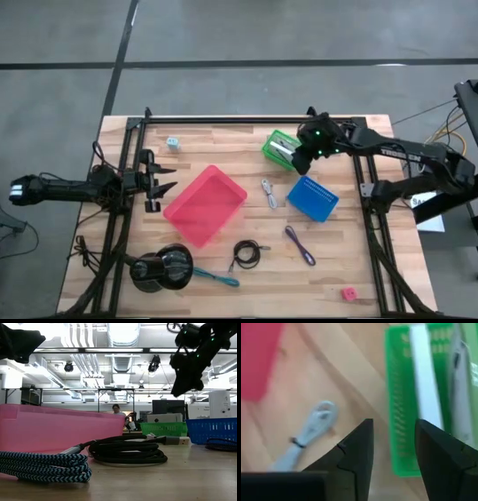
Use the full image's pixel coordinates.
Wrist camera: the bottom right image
Q: How long is a straight line from the fingertips to the pale stick at 425,376? I need it in mm.
A: ~78 mm
Q: In tool terms, how much left/right and up/down until the tool tip points at the green packet at 470,385? I need it in mm.
A: 63 mm to the right and 4 mm up
Q: What's the range from the camera to the green packet at 470,385? I need it in mm.
A: ~164 mm
